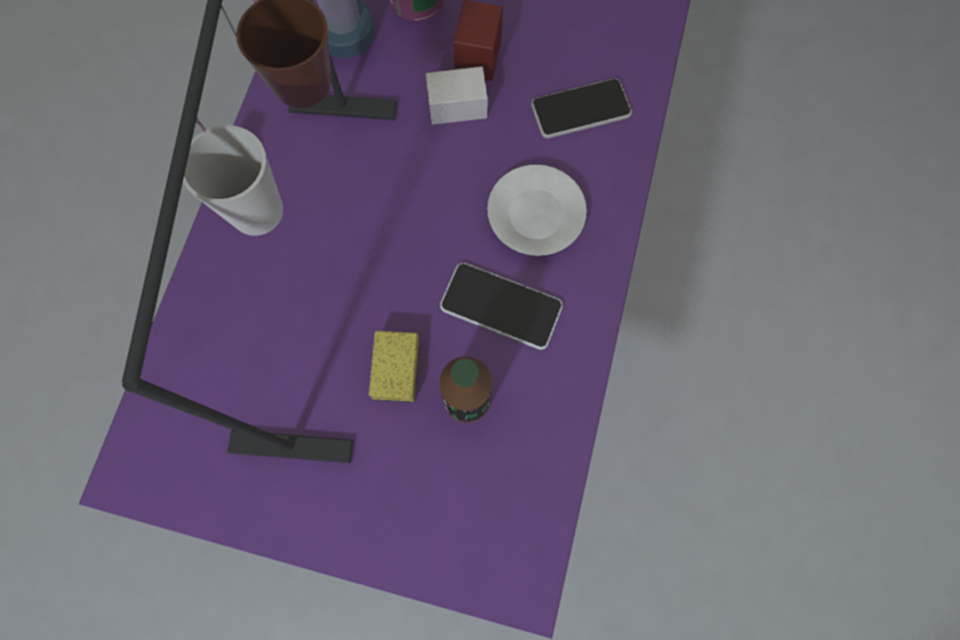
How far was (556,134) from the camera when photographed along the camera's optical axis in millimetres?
1044

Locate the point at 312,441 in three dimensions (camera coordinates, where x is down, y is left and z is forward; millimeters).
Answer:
(158, 218, 913)

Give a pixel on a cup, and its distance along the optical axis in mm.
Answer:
(288, 45), 694 mm

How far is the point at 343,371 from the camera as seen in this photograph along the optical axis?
95.1cm

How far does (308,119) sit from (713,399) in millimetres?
1187

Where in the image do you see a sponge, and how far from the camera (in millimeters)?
(394,366), 916 millimeters

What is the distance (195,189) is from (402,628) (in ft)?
4.244

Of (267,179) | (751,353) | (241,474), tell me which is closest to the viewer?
(267,179)

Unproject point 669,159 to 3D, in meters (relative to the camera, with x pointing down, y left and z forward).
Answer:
(-0.439, -0.518, 1.918)

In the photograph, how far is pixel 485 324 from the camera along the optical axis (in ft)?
3.152

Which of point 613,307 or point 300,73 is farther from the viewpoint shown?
point 613,307

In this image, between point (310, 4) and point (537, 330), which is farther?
point (537, 330)

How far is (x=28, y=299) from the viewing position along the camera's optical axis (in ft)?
5.915

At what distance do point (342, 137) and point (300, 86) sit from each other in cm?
39.7

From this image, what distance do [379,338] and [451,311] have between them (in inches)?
4.25

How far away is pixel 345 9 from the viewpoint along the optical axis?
39.93 inches

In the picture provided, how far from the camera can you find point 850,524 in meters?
1.655

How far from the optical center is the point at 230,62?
199.9cm

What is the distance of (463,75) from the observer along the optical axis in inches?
40.04
